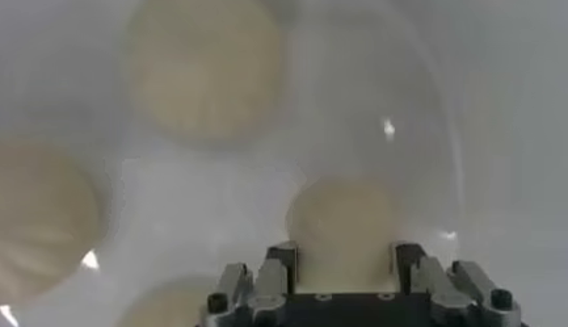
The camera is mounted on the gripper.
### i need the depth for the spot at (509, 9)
10.5 inches

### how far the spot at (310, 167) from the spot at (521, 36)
6.6 inches

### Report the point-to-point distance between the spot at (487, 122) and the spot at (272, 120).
5.6 inches

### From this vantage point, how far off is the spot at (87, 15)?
8.7 inches

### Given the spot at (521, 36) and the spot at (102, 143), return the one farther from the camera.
the spot at (521, 36)

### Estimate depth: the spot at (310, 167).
9.9 inches

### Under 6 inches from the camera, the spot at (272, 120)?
no

